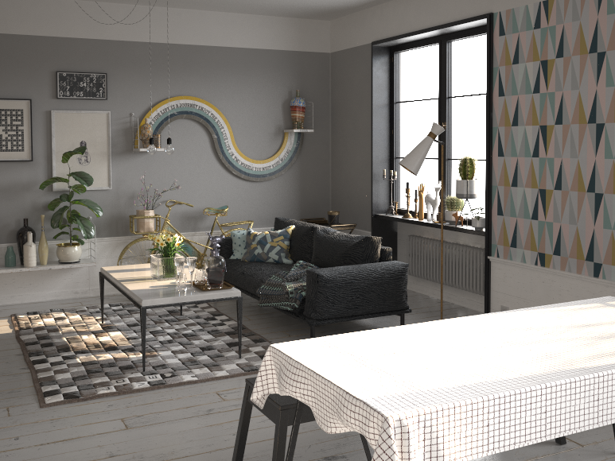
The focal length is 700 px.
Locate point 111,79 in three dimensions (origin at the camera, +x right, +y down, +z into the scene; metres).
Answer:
(-2.01, -1.54, 7.08)

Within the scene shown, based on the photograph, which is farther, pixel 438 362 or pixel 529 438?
pixel 438 362

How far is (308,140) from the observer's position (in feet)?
26.9

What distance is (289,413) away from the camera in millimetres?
3014

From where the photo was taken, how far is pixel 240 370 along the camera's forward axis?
481cm

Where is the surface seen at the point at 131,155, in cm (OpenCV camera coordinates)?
(-183, -78, 726)

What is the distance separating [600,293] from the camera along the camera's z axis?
16.5 ft

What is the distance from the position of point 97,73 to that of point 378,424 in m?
5.85

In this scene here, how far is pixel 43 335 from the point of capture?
5654 mm

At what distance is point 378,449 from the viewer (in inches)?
78.7

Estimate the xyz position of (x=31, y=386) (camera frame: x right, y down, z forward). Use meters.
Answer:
(-1.77, 1.00, 4.56)

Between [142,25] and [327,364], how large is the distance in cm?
564

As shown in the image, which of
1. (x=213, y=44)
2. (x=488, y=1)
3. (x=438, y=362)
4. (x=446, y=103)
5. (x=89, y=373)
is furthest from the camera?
(x=213, y=44)

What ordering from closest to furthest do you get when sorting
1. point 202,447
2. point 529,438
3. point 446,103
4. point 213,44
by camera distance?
point 529,438
point 202,447
point 446,103
point 213,44

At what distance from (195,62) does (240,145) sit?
103cm

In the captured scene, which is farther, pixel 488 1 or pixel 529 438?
pixel 488 1

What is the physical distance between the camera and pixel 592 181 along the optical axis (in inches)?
197

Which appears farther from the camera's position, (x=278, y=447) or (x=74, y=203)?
(x=74, y=203)

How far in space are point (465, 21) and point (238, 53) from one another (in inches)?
107

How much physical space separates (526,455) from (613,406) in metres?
1.29

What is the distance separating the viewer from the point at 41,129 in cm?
683

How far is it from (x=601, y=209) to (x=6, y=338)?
4.62 meters

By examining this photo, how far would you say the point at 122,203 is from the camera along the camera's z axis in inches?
287
